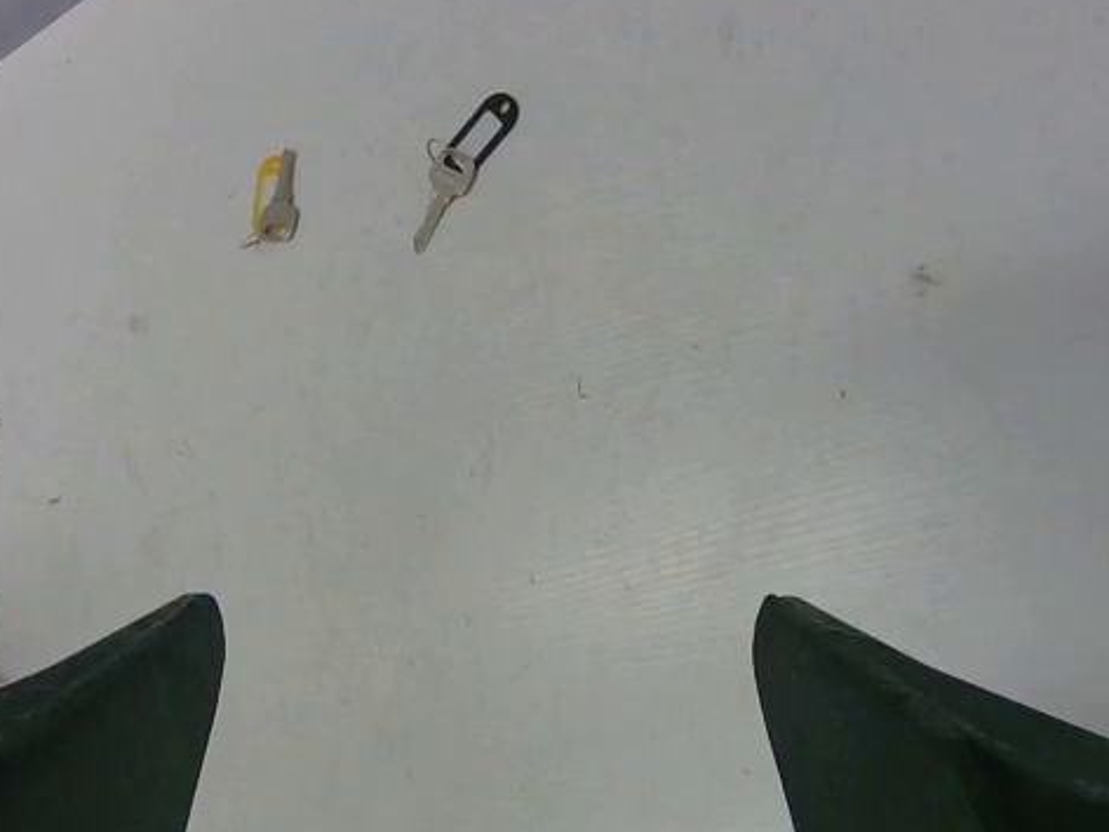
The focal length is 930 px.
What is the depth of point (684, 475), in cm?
38.3
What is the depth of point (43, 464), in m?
0.61
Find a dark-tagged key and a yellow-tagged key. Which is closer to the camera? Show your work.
Dark-tagged key: at (473, 149), depth ≈ 45.6 cm
Yellow-tagged key: at (269, 196), depth ≈ 52.6 cm
Comparison: 45.6 < 52.6
Answer: dark-tagged key
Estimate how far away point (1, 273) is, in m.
0.66
